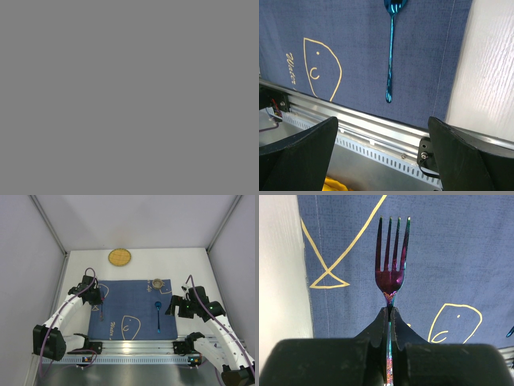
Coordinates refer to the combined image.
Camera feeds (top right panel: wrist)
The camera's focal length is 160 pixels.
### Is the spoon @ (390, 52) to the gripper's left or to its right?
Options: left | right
right

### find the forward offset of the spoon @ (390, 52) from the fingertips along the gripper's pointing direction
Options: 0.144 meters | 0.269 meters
0.144 meters

